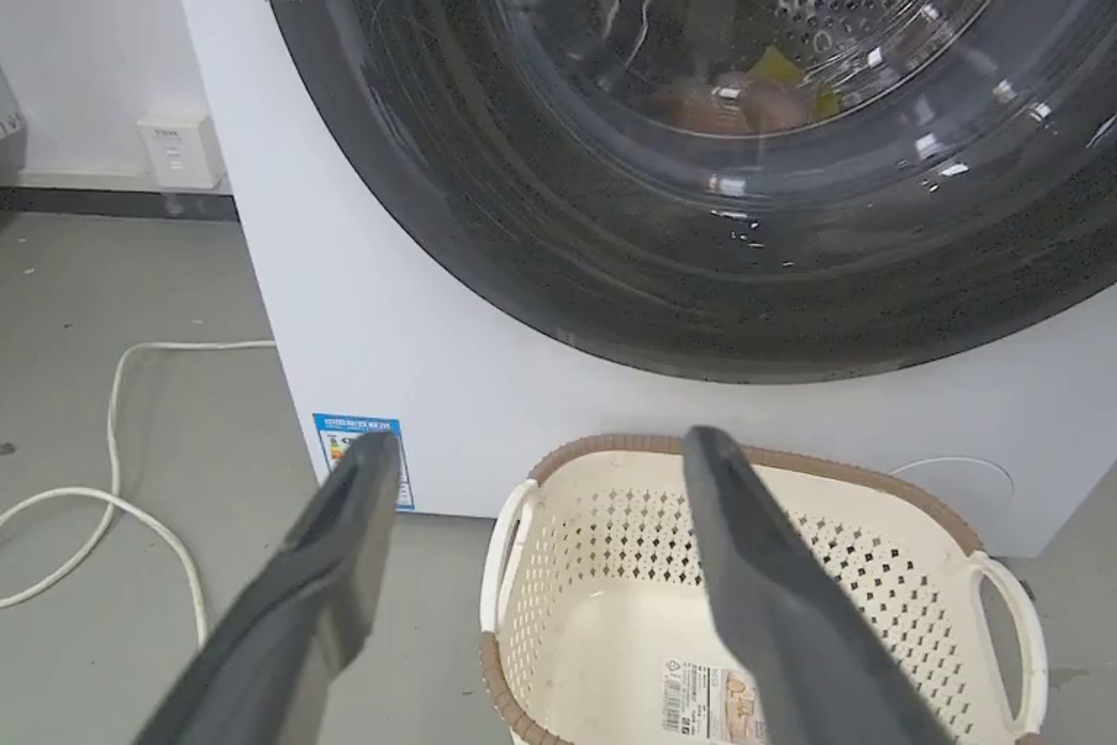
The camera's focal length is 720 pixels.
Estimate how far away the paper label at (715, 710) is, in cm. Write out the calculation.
Real size ≈ 5.4 cm
Endpoints: (711, 741), (722, 668)
Apparent size = sqrt((722 - 711)^2 + (741 - 668)^2) = 74 px
Depth = focal length * real size / apparent size = 720 * 5.4 / 74 = 52.5 cm
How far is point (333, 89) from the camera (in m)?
0.35
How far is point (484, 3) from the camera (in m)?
0.36
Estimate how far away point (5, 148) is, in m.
1.06
